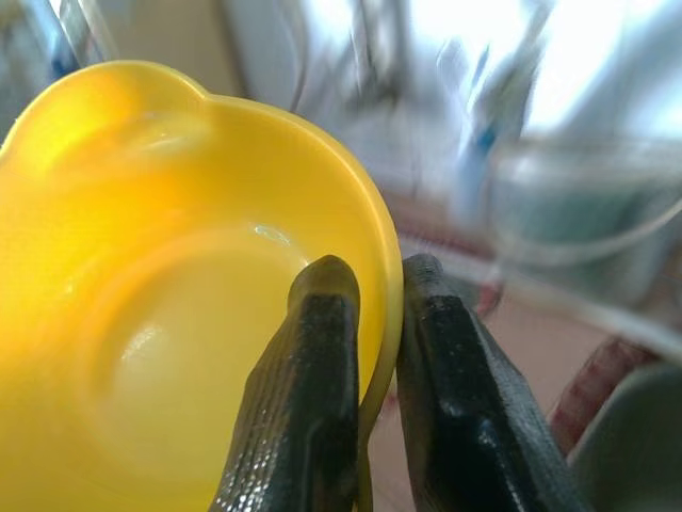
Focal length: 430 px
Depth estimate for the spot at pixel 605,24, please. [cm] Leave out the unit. 28.9
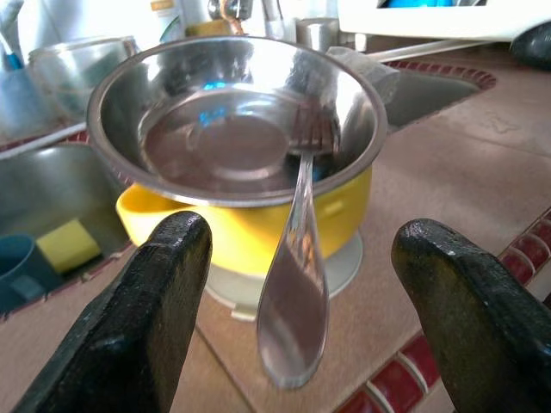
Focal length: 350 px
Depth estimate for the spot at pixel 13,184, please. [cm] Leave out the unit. 43.6
